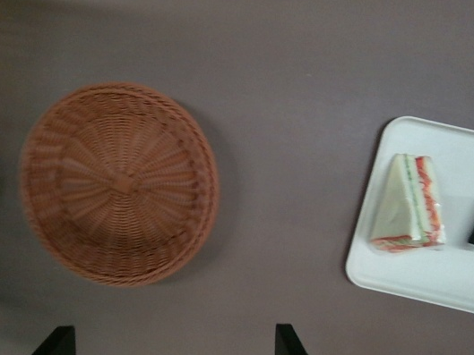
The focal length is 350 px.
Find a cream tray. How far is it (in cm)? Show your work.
Position in the image: (460, 279)
Opposite edges: (424, 301), (464, 128)
Size in pixels = √((464 - 424)² + (301 - 128)²) = 178 px
Physical size ≈ 26.7 cm
Depth = focal length · physical size / size in pixels = 350 · 26.7 / 178 = 52.5 cm
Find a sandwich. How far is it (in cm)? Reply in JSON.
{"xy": [409, 204], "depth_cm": 45.8}
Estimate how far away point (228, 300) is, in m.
0.557
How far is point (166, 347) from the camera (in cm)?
57.4
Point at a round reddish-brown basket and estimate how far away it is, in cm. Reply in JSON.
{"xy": [118, 183], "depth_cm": 53.1}
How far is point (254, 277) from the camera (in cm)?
54.9
